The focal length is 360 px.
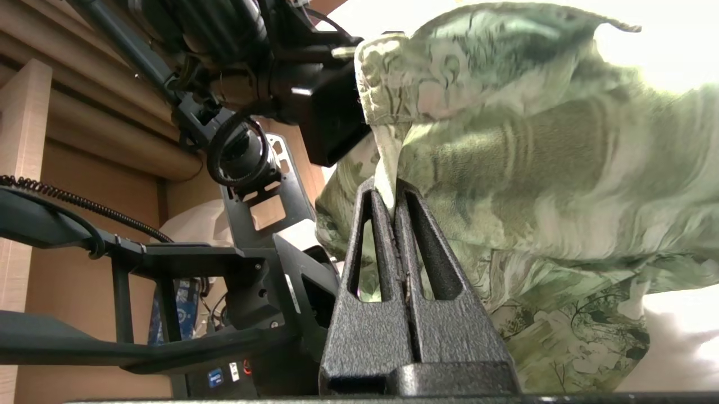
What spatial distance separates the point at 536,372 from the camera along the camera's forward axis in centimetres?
40.3

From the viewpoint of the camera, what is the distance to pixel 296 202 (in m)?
0.643

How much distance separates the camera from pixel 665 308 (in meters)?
0.391

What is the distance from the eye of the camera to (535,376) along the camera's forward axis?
0.403 m

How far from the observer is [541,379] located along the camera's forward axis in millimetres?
403

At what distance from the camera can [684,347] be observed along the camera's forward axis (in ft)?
1.228

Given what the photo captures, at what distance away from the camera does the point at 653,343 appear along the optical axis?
0.388 m

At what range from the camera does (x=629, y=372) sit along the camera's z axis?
0.373 meters
